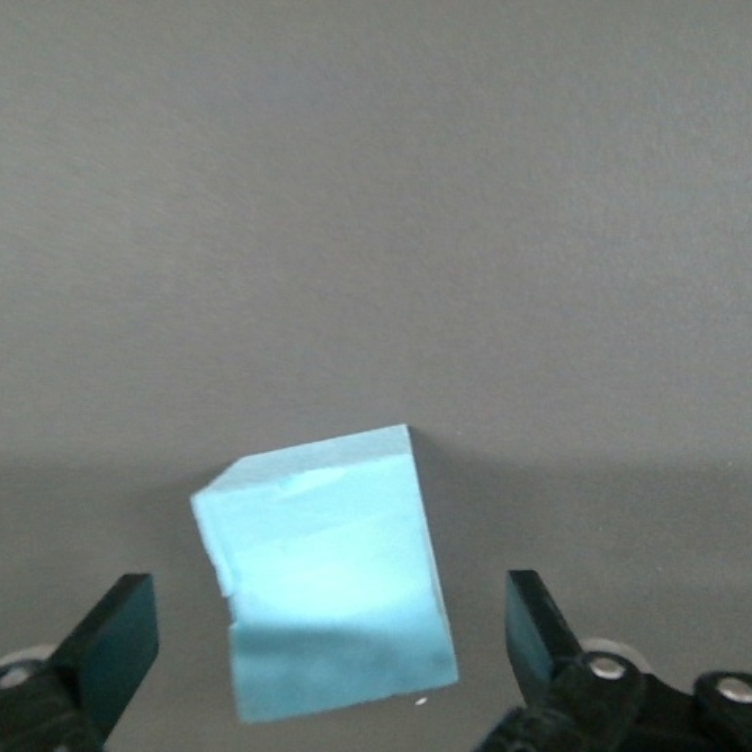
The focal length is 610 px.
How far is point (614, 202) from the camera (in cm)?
21.2
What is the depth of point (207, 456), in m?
0.22
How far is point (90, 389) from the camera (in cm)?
21.8
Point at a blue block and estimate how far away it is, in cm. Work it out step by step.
Position in the image: (312, 528)
Edge pixels: (224, 596), (431, 553)
Span in the image = √((431 - 224)² + (596 - 553)²) = 211 px
Real span ≈ 5.6 cm
Depth = focal length × real span / span in the image = 610 × 5.6 / 211 = 16.2 cm
